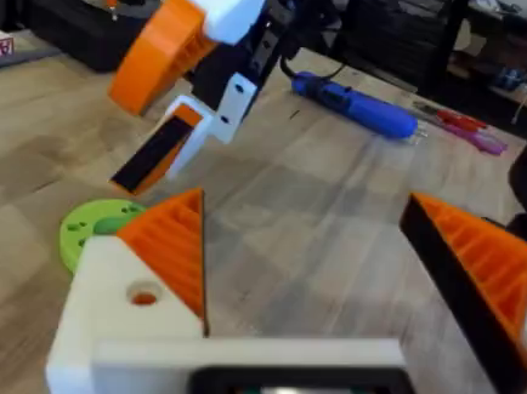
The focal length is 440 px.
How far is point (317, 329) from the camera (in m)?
0.355
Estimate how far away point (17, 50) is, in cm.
62.9
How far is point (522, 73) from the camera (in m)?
1.700
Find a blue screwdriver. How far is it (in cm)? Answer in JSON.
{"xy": [375, 113], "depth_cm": 67.8}
